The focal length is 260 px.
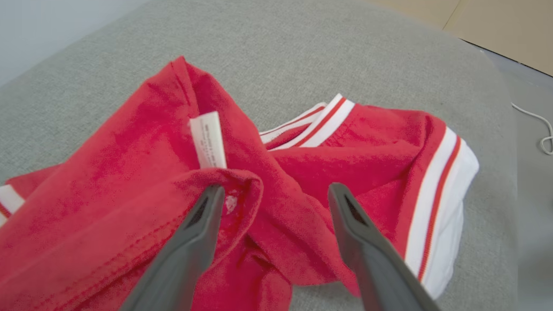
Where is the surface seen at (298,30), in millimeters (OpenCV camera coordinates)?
(29, -168, 354)

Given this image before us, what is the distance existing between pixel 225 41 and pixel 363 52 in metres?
0.173

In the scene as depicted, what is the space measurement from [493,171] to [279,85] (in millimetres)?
212

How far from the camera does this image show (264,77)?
28.0 centimetres

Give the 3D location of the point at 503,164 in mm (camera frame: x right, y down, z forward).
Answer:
(205, 8, 240)

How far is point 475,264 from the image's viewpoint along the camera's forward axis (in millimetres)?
184

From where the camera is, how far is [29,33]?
319 millimetres

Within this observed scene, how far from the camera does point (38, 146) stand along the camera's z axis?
212 mm

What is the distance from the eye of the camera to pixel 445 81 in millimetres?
321

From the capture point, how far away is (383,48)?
35.0cm

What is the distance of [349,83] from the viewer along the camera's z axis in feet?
0.958

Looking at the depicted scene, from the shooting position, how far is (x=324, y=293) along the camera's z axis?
0.159 m

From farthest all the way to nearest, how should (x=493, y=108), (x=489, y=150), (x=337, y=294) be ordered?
(x=493, y=108)
(x=489, y=150)
(x=337, y=294)

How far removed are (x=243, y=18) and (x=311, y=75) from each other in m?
0.147

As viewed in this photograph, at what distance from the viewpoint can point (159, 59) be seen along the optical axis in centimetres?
27.9

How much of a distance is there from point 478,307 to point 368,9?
40.6 cm

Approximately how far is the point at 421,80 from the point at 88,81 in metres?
0.369

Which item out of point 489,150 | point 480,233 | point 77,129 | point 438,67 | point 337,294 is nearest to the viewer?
point 337,294

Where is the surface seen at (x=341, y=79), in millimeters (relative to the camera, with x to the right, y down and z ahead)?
(71, -83, 294)

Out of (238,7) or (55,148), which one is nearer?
(55,148)

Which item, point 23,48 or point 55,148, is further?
point 23,48

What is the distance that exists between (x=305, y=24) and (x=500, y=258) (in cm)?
33.7
